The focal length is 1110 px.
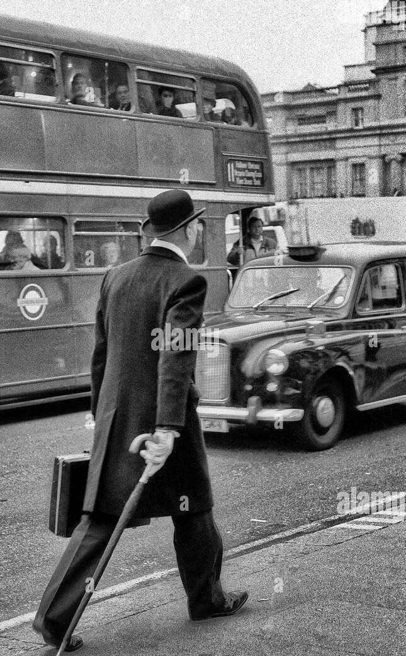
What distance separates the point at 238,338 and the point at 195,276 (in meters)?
5.41

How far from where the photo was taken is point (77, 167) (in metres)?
13.4

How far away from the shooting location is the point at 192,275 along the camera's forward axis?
4.66 m

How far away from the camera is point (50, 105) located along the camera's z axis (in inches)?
513

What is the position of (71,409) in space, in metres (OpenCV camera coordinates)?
(-1.65, 1.03, 13.87)

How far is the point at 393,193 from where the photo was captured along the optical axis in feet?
245

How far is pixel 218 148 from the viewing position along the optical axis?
15297 millimetres

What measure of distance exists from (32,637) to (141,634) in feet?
1.67

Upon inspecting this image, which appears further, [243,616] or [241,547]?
[241,547]

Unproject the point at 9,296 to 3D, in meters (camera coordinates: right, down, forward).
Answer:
(-2.23, -0.36, 12.73)

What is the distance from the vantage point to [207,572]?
4.90 meters

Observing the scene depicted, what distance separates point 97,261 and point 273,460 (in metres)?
5.01

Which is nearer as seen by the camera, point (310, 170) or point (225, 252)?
point (225, 252)

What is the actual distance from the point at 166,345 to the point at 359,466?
5033 mm

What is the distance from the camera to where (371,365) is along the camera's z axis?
10.7 meters

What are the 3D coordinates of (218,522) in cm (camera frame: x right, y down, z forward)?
(11, 131, 737)

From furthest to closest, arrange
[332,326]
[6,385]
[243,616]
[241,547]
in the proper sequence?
[6,385]
[332,326]
[241,547]
[243,616]

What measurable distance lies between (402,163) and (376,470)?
66.9 meters

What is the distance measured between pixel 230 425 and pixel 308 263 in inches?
72.2

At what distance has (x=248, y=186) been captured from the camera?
52.2 ft

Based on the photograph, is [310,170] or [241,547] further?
[310,170]

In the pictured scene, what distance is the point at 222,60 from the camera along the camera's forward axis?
15.6 meters

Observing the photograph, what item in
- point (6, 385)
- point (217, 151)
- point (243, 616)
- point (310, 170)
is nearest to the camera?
point (243, 616)
